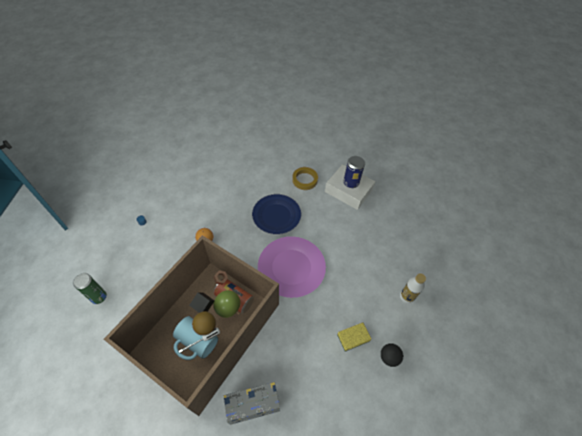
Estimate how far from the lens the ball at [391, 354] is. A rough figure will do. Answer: Approximately 110cm.
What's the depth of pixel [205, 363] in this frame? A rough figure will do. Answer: That's 113cm.
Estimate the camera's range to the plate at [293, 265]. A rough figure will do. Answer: Close to 132cm.
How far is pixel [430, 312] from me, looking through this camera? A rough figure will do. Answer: 124cm.
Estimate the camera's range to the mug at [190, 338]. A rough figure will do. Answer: The mug at [190, 338] sits about 110cm away.
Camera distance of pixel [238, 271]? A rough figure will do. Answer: About 120cm.
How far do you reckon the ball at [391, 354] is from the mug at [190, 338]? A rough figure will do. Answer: 60cm
